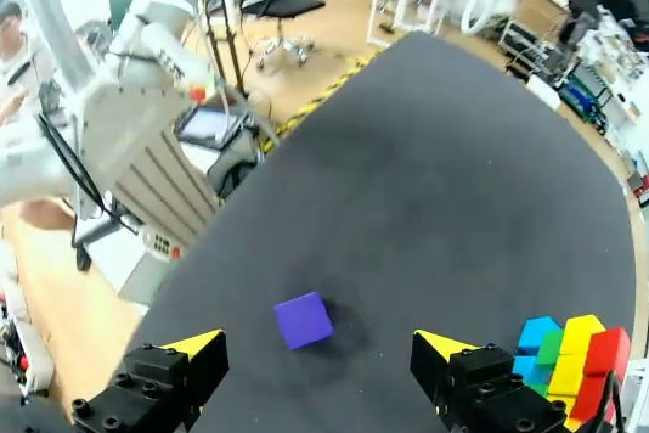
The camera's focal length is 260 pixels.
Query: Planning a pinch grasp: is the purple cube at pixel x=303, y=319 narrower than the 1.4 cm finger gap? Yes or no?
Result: no
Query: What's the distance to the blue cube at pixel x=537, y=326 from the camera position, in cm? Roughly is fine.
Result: It's 17 cm away.
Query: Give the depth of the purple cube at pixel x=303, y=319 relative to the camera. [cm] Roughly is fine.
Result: Approximately 15 cm.
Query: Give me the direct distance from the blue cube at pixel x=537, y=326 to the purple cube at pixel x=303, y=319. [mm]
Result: Somewhere around 211 mm.
